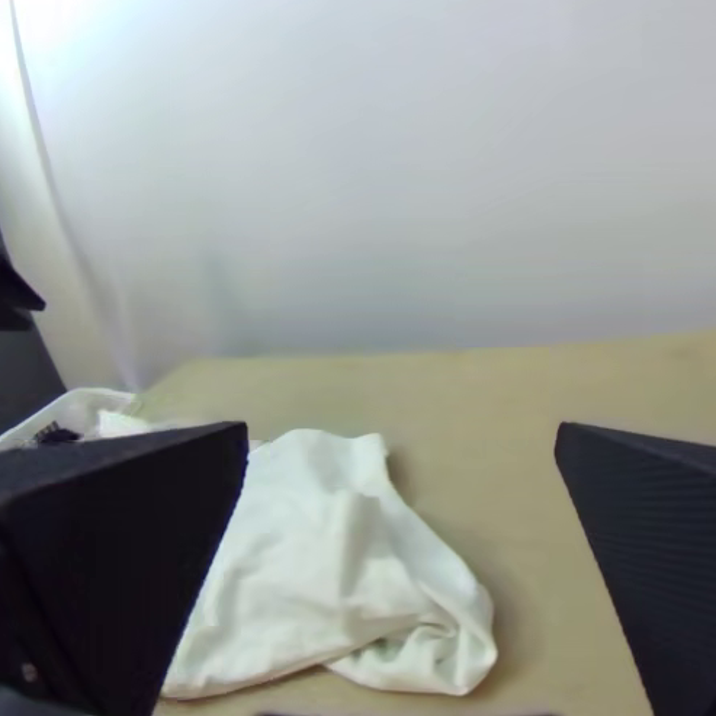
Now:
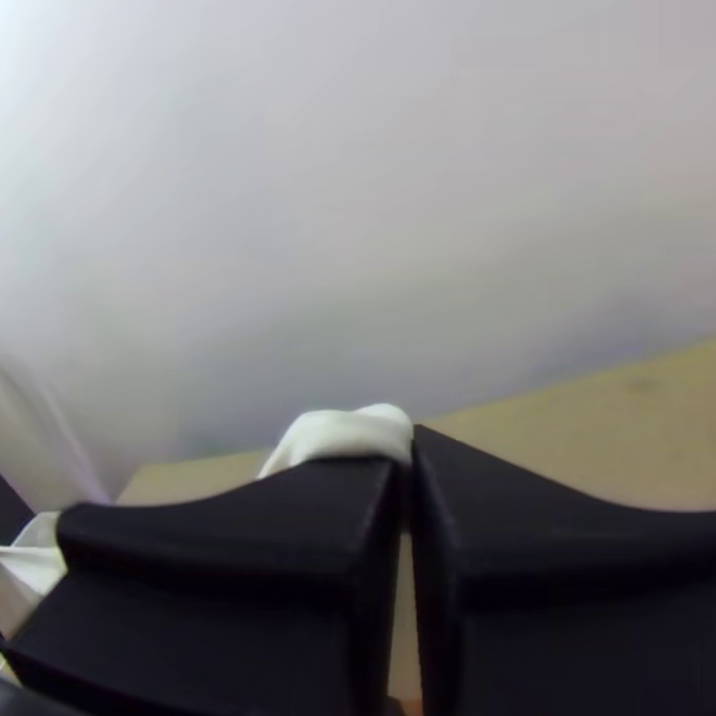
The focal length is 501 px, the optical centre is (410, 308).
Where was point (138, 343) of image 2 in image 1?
[218, 235]
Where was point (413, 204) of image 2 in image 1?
[510, 144]
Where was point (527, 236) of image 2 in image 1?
[610, 196]
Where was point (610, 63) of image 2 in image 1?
[711, 51]
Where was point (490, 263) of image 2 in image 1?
[570, 216]
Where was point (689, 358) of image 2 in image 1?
out of view
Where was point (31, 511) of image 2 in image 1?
[63, 385]
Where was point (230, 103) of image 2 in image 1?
[360, 24]
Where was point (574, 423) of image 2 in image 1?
[618, 375]
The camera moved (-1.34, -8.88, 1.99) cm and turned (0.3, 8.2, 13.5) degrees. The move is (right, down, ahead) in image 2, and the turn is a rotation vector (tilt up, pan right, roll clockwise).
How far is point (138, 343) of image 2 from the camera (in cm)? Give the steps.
Match in image 1: (218, 235)
Lens distortion: too large to triangulate
Depth ≈ 76.8 cm
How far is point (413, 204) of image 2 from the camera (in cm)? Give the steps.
Match in image 1: (510, 144)
Lens distortion: too large to triangulate
Depth ≈ 56.4 cm
